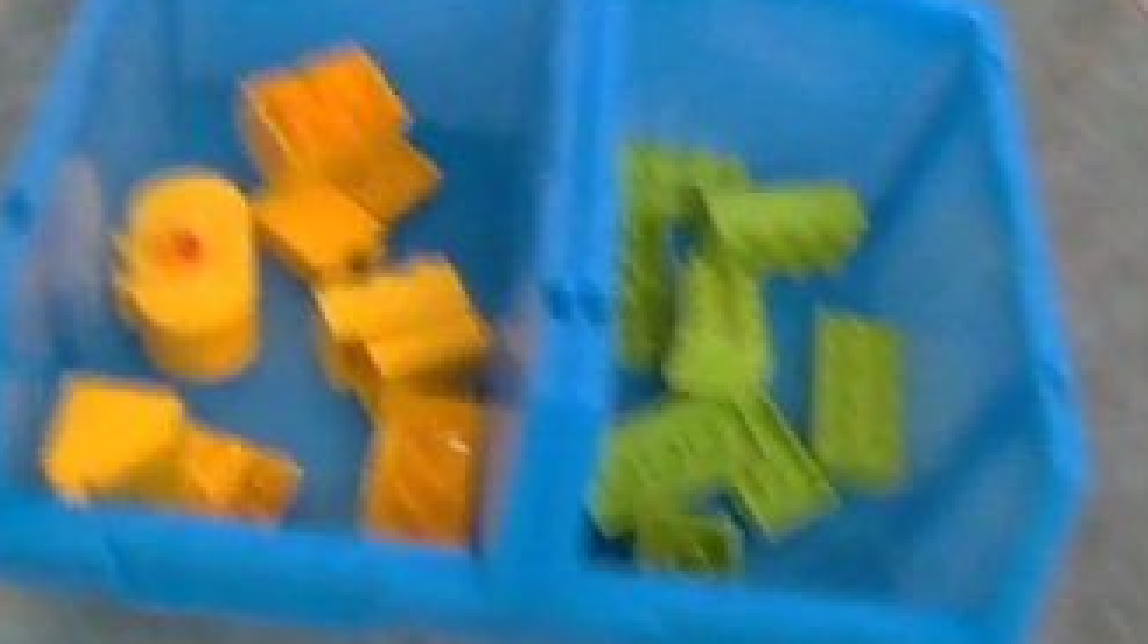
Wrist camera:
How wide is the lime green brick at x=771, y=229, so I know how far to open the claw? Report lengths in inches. roughly 1.3 in
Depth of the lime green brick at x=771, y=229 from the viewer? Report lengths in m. roughly 0.523 m
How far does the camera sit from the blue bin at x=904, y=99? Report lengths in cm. roughly 53.5 cm
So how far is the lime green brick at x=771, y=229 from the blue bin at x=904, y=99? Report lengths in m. roughly 0.074 m
